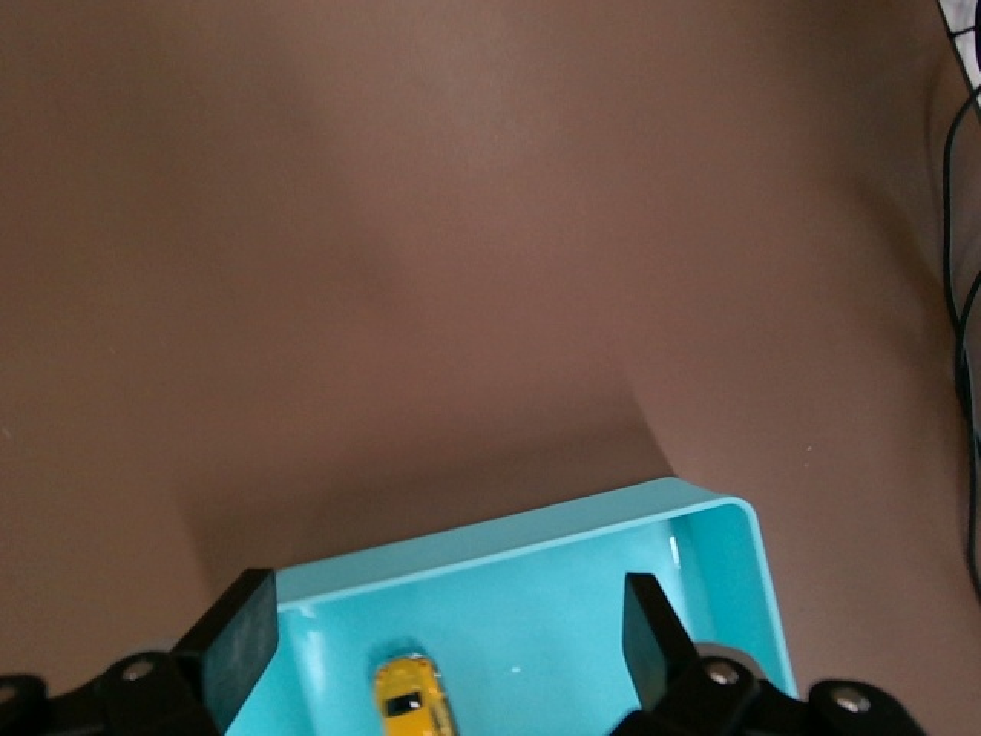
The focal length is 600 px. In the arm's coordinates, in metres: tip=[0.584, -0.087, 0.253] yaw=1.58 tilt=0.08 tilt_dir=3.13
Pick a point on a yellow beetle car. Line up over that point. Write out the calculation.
Yellow beetle car: at (410, 698)
Going straight down, the gripper lands at: (475, 442)
Gap right in the image ≈ -0.048 m
Gap up in the image ≈ -0.170 m
Image right, in the arm's axes = (cos(yaw), sin(yaw)) = (cos(1.58), sin(1.58)) = (-0.009, 1.000)
Image up, in the arm's axes = (-sin(yaw), cos(yaw)) = (-1.000, -0.009)
Move = gap right × image right + gap up × image up = -0.048 × (-0.009, 1.000) + (-0.170) × (-1.000, -0.009) = (0.170, -0.046) m
New position = tip + move = (0.584, -0.087) + (0.170, -0.046) = (0.754, -0.133) m
Distance to move = √(0.170² + (-0.046)²) = 0.176 m
Lined up before the move (within 0.02 m)? 0.176 ≥ 0.02, so no
